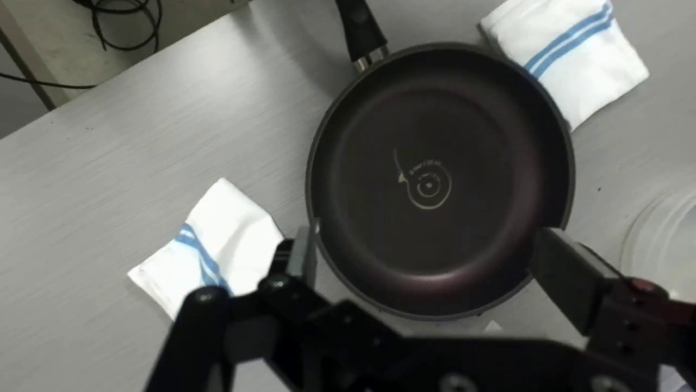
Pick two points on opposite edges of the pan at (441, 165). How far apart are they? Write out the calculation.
Physical size ≈ 30.2 cm
Edge pixels: (416, 318), (464, 44)
Size in the image = √((464 - 416)² + (318 - 44)²) = 278 px
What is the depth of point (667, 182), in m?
0.543
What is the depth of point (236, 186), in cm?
46.4
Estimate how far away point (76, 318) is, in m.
0.462
